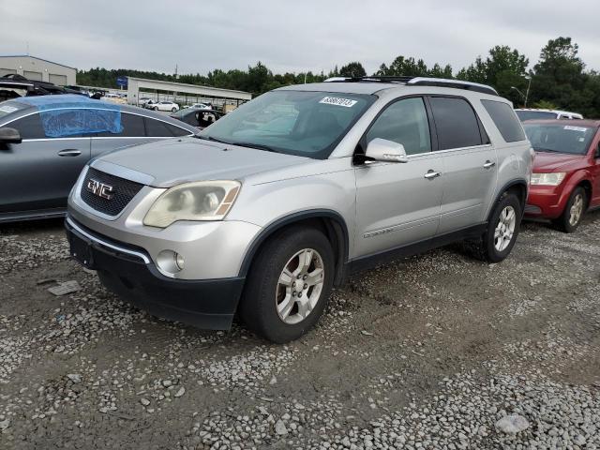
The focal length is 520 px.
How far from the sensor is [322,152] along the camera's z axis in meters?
3.58

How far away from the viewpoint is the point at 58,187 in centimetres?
554

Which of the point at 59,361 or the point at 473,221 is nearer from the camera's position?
the point at 59,361

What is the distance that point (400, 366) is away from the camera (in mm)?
3332

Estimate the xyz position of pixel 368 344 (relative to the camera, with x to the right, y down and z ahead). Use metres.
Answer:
(0.48, 0.83, 3.58)

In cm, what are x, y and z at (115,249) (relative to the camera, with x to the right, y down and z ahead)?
(-109, 15, 307)

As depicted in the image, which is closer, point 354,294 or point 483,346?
point 483,346

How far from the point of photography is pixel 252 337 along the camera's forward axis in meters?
3.54

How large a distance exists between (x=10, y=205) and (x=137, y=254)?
3.07 meters

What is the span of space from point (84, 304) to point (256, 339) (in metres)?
1.36

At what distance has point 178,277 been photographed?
9.53ft

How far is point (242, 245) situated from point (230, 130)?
65.0 inches

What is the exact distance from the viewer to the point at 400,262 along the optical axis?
538cm

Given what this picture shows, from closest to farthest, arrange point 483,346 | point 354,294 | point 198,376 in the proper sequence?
point 198,376
point 483,346
point 354,294

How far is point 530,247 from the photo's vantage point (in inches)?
259

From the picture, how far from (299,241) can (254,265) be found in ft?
1.11

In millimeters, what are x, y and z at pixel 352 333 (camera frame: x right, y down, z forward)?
(374, 779, 3725)

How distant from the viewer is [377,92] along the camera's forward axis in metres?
4.07

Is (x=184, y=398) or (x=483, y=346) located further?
(x=483, y=346)

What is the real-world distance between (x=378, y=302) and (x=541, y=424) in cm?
170

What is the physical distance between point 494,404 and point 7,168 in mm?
4903

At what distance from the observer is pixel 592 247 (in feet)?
22.2

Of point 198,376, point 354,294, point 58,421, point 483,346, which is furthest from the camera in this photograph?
point 354,294
